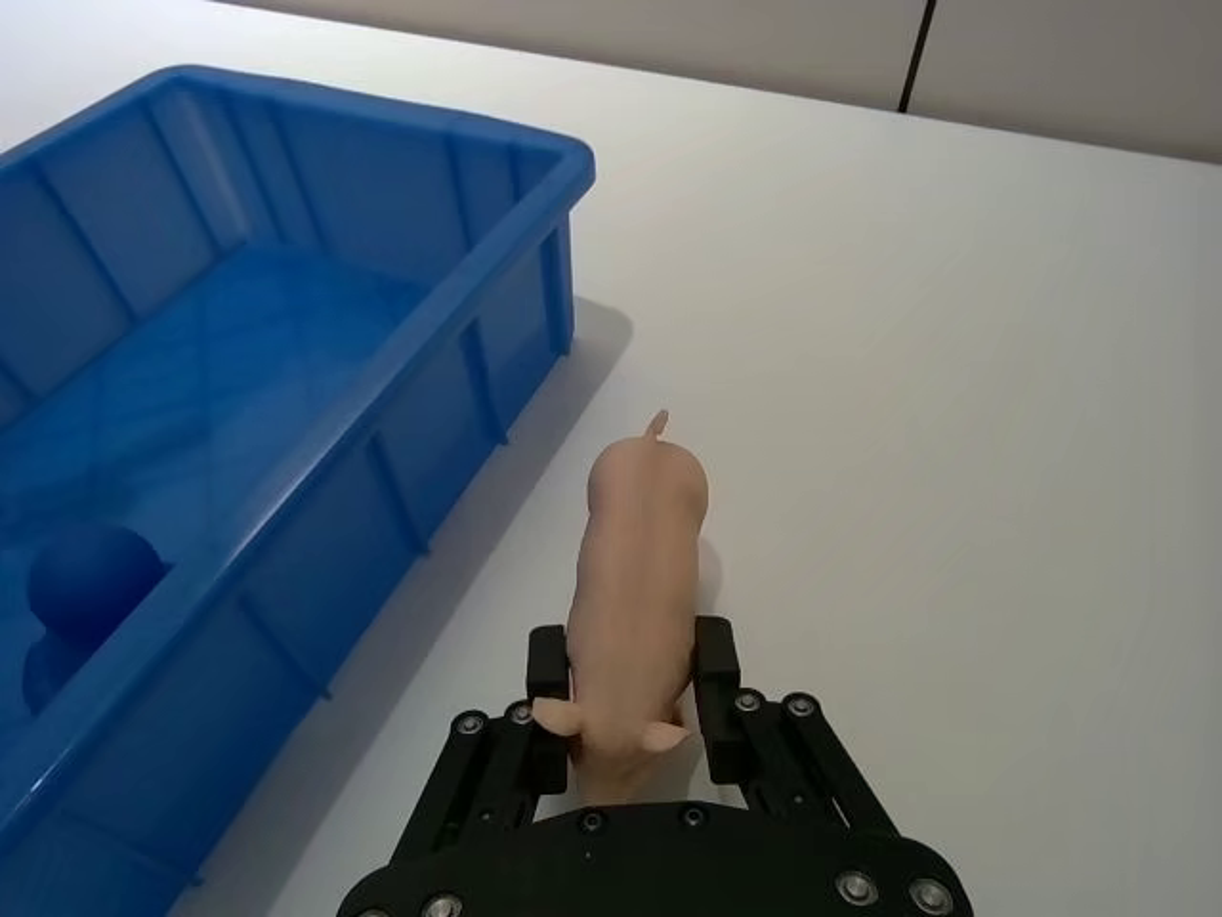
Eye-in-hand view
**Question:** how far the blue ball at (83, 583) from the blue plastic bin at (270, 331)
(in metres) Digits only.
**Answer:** 0.141

